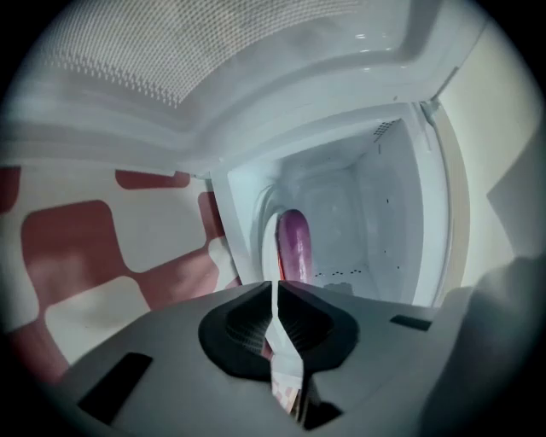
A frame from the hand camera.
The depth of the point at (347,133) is 0.089 m.
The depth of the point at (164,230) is 0.096 m.
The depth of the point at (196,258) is 0.121 m.
